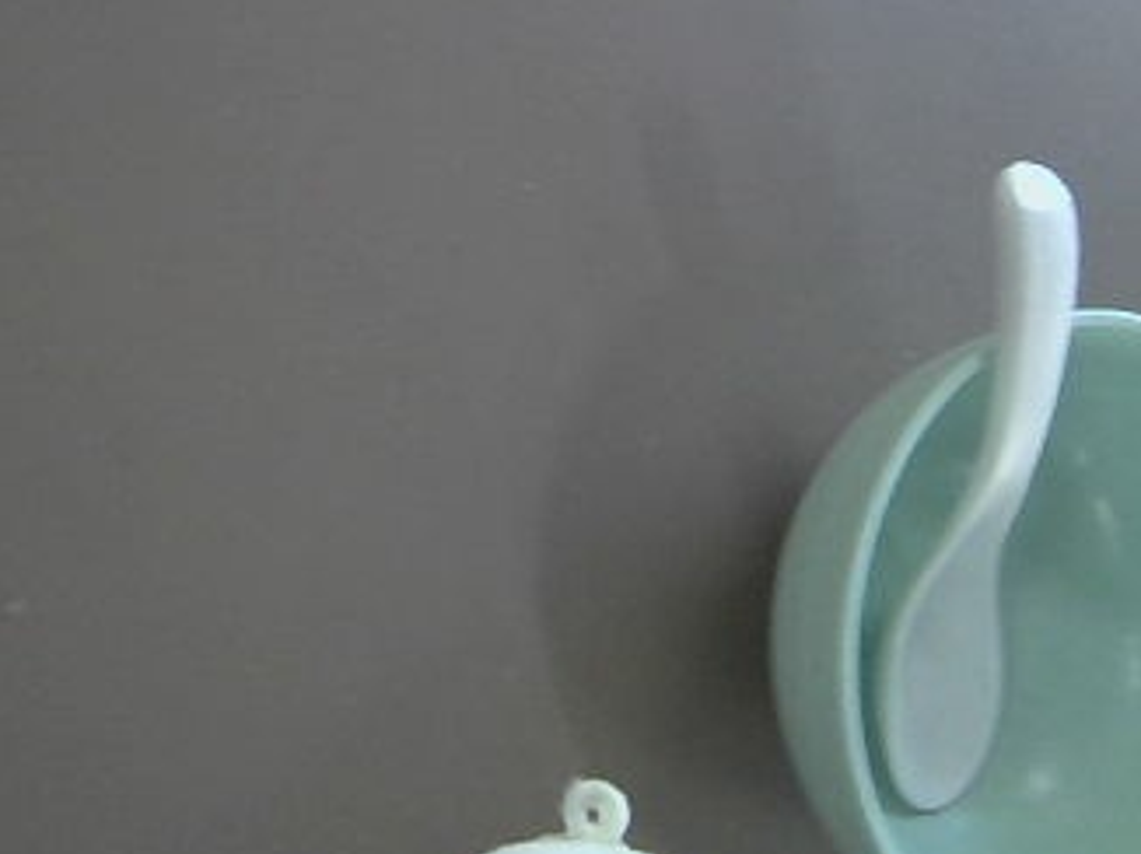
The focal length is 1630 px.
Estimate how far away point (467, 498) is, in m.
0.33
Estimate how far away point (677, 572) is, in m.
0.35
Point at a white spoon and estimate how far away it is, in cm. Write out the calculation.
Location: (943, 642)
Opposite edges: (915, 805), (1036, 165)
Span in pixels = sqrt((1036 - 915)**2 + (805 - 165)**2) = 651 px
Actual span ~ 14.2 cm
Depth = focal length * actual span / span in pixels = 1630 * 14.2 / 651 = 35.6 cm
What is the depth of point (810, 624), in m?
0.32
